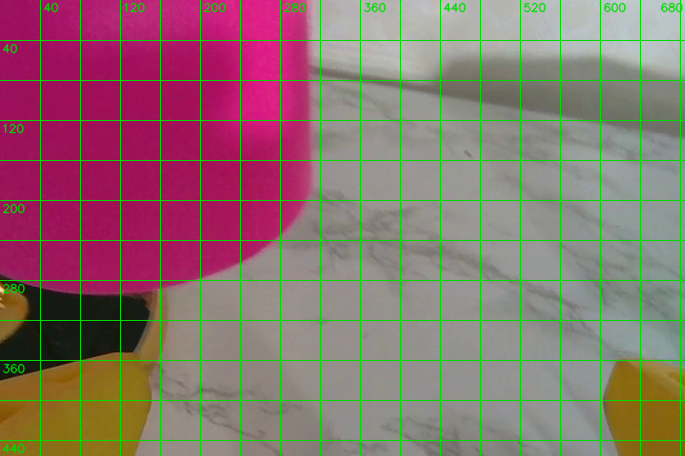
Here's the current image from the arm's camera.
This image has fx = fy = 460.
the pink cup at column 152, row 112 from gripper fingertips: 6.6 cm.
